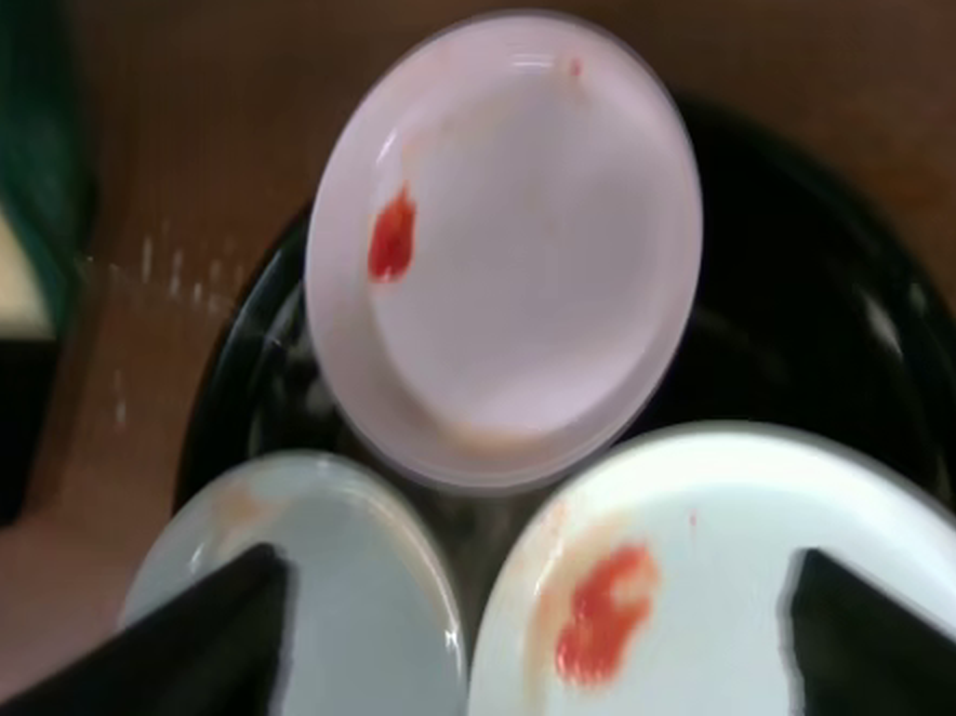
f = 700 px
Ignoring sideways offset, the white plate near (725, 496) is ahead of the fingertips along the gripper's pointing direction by 4.5 inches.
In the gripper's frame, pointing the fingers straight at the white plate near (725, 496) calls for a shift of 2.4 inches to the right and 2.9 inches down.
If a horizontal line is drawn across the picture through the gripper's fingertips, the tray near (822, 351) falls above it.
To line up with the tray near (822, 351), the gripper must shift right.
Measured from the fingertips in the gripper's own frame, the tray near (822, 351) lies 3.8 inches to the right, 1.4 inches down and 5.5 inches forward.
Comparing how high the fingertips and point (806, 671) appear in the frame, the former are higher.
